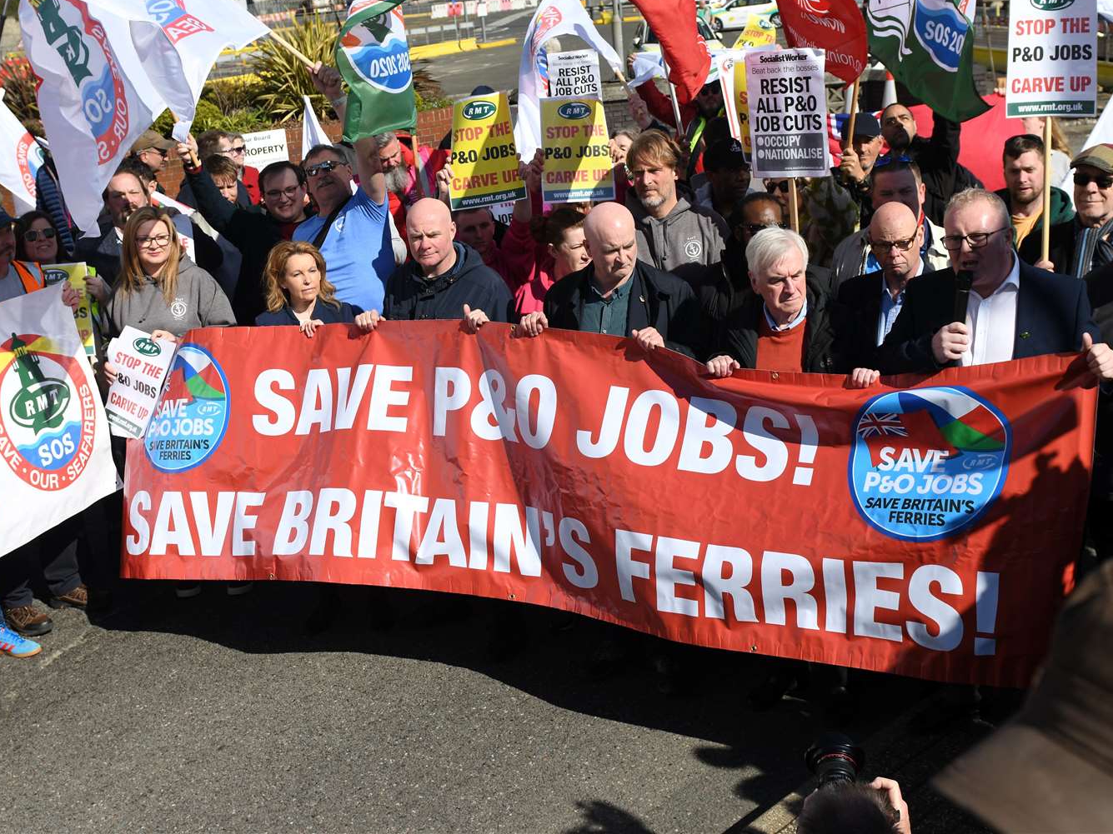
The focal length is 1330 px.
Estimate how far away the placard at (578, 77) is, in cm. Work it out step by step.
Edges: (548, 73), (600, 73)
Actual size ≈ 28.9 cm
Size in the image = 600 - 548 = 52 px
Depth = focal length · actual size / size in the image = 1330 · 28.9 / 52 = 739.2 cm
